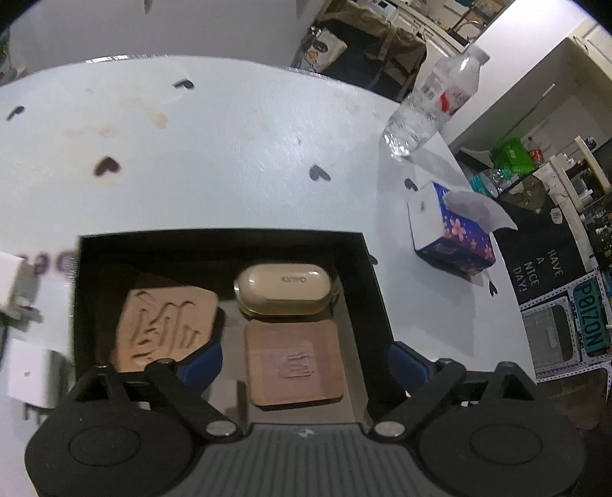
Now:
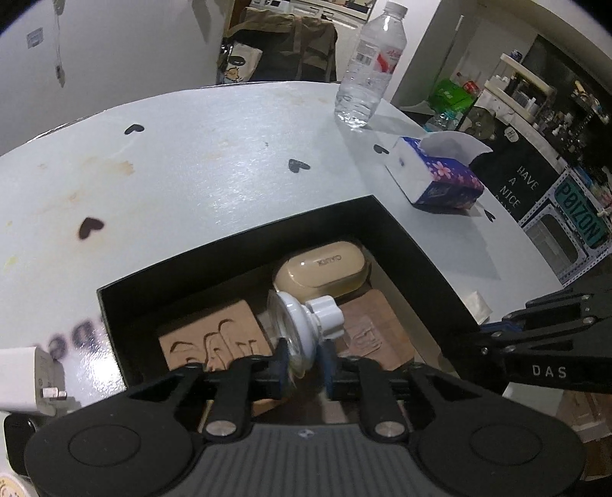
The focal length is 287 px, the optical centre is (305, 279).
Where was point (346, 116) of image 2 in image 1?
[392, 140]
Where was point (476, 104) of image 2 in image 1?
[535, 174]
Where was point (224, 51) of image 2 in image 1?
[312, 32]
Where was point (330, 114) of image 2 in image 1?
[377, 132]
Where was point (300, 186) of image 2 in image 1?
[310, 195]
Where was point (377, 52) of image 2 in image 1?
[443, 89]
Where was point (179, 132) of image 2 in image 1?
[223, 102]
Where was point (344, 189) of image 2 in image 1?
[353, 212]
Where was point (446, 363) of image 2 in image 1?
[368, 416]
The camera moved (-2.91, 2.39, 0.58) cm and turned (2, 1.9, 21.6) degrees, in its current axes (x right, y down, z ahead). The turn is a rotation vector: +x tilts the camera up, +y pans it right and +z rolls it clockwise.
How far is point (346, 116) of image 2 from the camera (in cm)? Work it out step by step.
In image 1: (392, 140)
Lens distortion: too large to triangulate
Estimated depth ~ 39.7 cm
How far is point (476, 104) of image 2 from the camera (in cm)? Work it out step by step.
In image 1: (535, 174)
Lens distortion: too large to triangulate
Estimated depth ~ 109.3 cm
